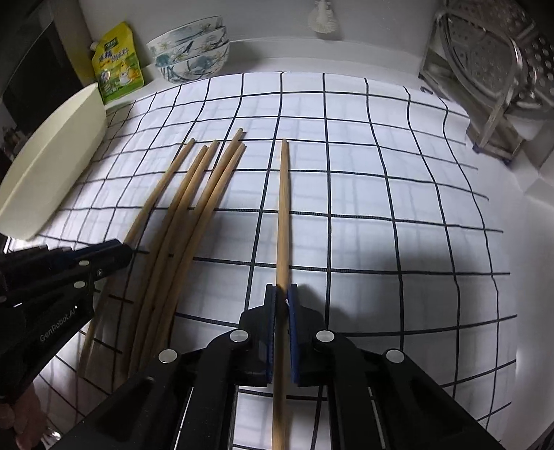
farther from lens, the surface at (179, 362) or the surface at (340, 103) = the surface at (340, 103)
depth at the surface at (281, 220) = 15.0 centimeters
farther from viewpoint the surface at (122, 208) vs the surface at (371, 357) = the surface at (122, 208)
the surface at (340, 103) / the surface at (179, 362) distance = 25.4 centimeters
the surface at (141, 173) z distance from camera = 19.2 centimeters
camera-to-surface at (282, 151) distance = 18.4 centimeters
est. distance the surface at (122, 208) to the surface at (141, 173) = 4.3 centimeters
